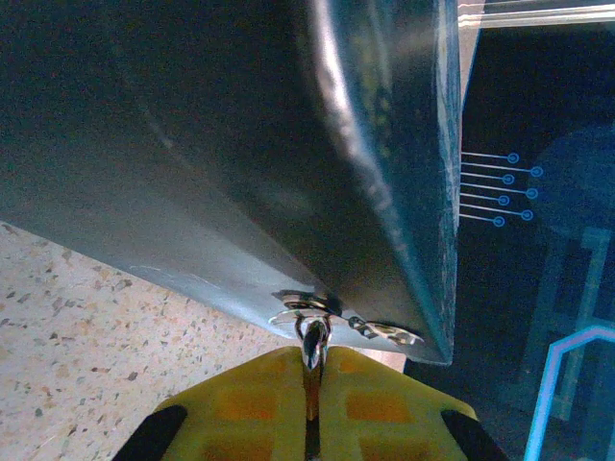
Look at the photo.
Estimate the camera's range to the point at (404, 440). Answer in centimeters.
5.7 centimeters.

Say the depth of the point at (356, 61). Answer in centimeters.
4.2 centimeters.

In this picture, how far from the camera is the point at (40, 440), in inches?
4.3 inches.

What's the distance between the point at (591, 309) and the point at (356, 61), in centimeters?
68.7 centimeters.

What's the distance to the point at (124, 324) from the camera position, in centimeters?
12.7 centimeters.

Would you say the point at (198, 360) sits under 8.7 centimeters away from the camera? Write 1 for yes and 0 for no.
0

